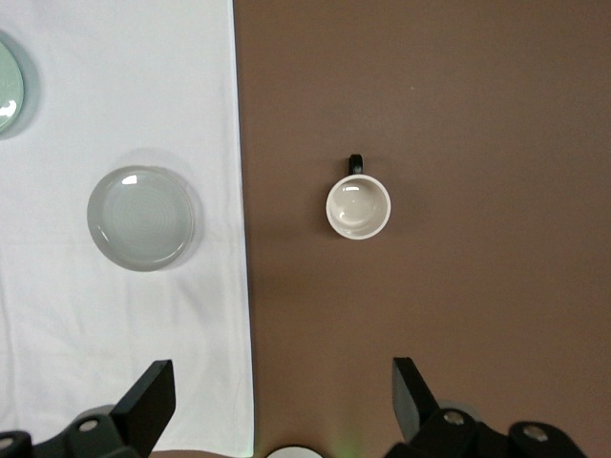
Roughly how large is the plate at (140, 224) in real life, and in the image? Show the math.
True span ≈ 18.1 cm
Opposite edges: (87, 218), (193, 218)
Span in the image = 193 - 87 = 106 px
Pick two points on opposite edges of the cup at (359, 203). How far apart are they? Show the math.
True span ≈ 10.9 cm
Opposite edges: (341, 235), (374, 178)
Span in the image = sqrt((374 - 341)^2 + (235 - 178)^2) = 66 px
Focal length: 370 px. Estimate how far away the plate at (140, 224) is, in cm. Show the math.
Depth = focal length * true span / span in the image = 370 * 18.1 / 106 = 63.2 cm
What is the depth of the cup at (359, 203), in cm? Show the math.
Depth = focal length * true span / span in the image = 370 * 10.9 / 66 = 61.1 cm
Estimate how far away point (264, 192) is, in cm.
62.9
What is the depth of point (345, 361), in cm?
66.9
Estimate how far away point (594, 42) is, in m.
0.570
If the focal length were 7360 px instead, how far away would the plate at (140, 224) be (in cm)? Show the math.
Depth = focal length * true span / span in the image = 7360 * 18.1 / 106 = 1256.8 cm
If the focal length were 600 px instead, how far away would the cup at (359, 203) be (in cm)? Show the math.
Depth = focal length * true span / span in the image = 600 * 10.9 / 66 = 99.1 cm
